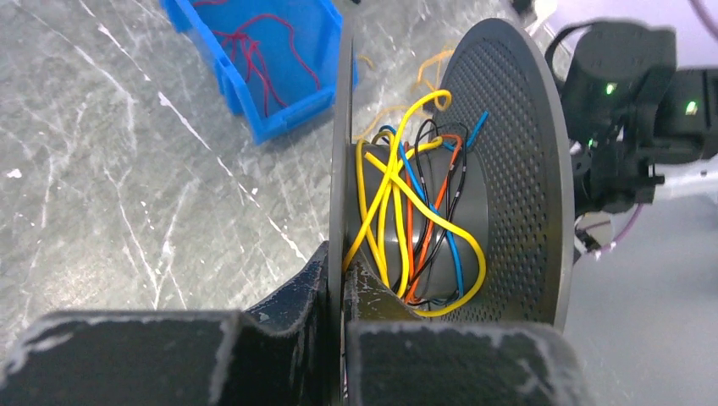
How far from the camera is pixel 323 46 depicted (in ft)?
1.563

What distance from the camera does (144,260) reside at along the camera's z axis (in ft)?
1.369

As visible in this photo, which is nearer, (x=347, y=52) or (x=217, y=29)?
(x=347, y=52)

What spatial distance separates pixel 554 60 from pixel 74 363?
0.766 meters

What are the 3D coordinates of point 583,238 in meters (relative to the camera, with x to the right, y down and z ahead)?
(0.352, 0.051, 0.566)

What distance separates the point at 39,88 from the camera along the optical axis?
43.0 cm

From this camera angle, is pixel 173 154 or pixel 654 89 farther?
pixel 173 154

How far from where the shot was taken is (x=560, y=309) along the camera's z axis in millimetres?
105

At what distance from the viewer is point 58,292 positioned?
1.279 feet

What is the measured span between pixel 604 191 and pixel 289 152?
40.8cm

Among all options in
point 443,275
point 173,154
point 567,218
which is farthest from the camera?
point 173,154

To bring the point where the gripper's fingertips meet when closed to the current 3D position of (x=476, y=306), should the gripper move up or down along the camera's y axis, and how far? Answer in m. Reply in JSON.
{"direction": "down", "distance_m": 0.024}

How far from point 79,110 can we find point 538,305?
0.528 m

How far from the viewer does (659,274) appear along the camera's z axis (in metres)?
0.593

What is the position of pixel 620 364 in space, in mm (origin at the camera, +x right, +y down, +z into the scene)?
(390, 237, 537)

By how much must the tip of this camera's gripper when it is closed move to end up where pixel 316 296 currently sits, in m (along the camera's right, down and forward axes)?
(-0.004, 0.005, -0.060)

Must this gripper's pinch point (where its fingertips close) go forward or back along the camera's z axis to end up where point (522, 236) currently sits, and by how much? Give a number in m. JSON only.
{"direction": "back", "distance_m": 0.026}

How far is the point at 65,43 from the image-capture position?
0.449 meters

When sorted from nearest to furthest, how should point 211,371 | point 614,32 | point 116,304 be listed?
point 211,371 < point 614,32 < point 116,304

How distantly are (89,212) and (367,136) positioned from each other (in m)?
0.355

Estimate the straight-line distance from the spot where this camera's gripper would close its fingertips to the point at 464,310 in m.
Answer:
0.061

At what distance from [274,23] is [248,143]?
187 mm

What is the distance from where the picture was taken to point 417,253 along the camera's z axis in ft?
0.514

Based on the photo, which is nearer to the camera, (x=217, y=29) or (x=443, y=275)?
(x=443, y=275)

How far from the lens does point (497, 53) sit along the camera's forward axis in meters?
0.149

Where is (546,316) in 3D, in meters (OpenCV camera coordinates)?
(0.056, 0.033, 0.109)

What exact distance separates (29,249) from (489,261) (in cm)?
47.8
